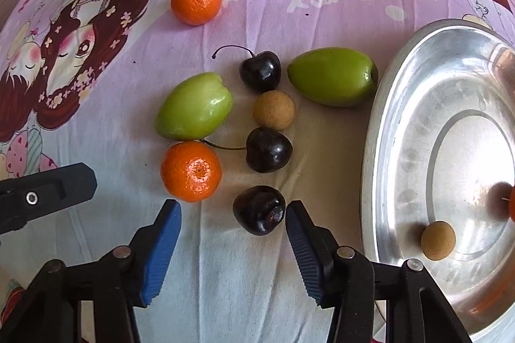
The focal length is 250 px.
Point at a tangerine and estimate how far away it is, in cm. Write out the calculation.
Position in the image: (191, 171)
Edges: (182, 142), (199, 201)
Size in pixels = sqrt((199 - 182)**2 + (201 - 142)**2) = 61 px
Actual size ~ 3.7 cm
Depth = focal length * actual size / size in pixels = 250 * 3.7 / 61 = 15.2 cm
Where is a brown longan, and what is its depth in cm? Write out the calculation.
Position in the image: (273, 110)
Edges: (254, 104), (296, 115)
Size in pixels = sqrt((296 - 254)**2 + (115 - 104)**2) = 43 px
Actual size ~ 2.7 cm
Depth = focal length * actual size / size in pixels = 250 * 2.7 / 43 = 15.7 cm
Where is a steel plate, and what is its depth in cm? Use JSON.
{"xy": [399, 106], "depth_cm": 12.8}
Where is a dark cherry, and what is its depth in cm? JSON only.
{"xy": [259, 210], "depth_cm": 13.1}
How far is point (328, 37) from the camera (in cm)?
16.0
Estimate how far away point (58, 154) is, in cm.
20.1
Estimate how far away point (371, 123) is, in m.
0.113
